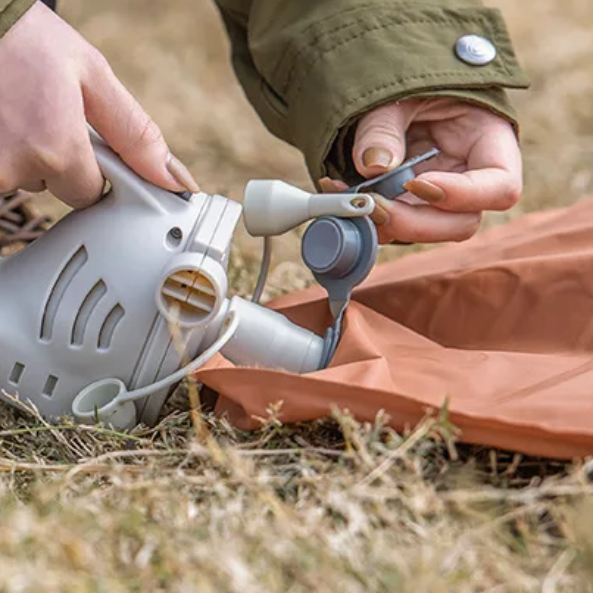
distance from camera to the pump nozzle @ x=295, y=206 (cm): 89
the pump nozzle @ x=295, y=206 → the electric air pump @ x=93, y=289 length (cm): 8
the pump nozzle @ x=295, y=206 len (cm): 5
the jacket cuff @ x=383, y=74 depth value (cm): 92
